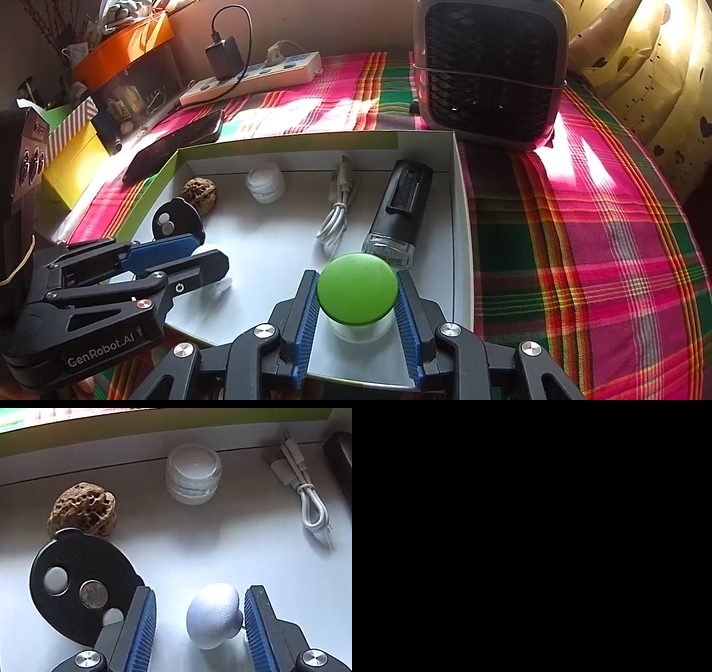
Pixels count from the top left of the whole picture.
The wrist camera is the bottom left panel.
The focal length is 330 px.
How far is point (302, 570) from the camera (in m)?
0.150
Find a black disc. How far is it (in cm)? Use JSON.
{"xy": [81, 582], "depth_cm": 10.6}
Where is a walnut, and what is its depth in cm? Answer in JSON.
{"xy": [81, 509], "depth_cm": 12.1}
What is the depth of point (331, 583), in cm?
14.8
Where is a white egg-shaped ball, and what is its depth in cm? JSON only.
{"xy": [214, 618], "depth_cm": 10.8}
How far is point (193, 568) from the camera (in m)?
0.143
